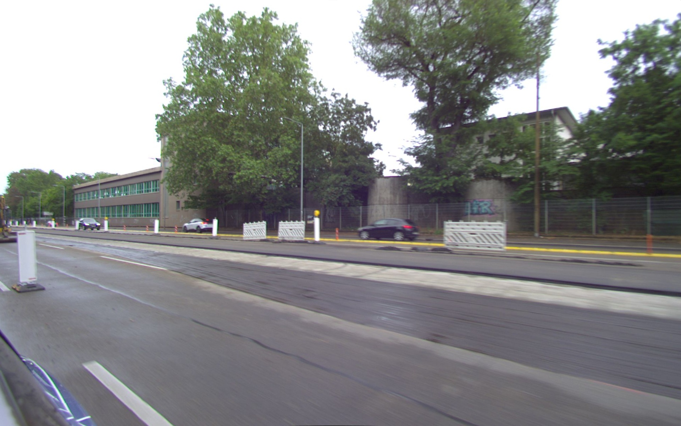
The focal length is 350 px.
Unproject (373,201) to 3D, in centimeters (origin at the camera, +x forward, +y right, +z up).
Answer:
(3323, 361, 97)

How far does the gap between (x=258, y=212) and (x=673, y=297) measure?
137 feet

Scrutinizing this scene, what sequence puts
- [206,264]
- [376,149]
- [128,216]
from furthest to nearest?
1. [128,216]
2. [376,149]
3. [206,264]

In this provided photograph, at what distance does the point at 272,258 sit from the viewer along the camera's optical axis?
12.8 meters

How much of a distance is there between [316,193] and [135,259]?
2857cm

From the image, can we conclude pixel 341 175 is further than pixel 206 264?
Yes

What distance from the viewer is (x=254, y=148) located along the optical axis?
47.1 meters

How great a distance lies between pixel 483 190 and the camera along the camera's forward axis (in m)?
26.2

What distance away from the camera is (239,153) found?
41006 millimetres

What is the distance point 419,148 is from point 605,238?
1336cm

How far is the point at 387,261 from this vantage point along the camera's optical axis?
10752mm

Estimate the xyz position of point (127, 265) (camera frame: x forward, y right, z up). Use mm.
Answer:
(11774, -6919, -1722)

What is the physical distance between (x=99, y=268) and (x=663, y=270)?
48.7 feet

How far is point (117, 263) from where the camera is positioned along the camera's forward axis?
12481 mm

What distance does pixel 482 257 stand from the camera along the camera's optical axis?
10.5 meters

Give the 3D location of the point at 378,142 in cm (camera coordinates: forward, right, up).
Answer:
(3752, 464, 716)

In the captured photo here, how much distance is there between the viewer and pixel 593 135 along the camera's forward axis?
20028 mm

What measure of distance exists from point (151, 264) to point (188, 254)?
327 centimetres

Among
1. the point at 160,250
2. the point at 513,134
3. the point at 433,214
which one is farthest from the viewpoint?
the point at 433,214

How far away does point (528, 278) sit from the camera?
7657 millimetres

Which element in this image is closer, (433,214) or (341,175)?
(433,214)

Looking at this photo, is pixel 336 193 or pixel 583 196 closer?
pixel 583 196

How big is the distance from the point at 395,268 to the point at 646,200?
21990mm
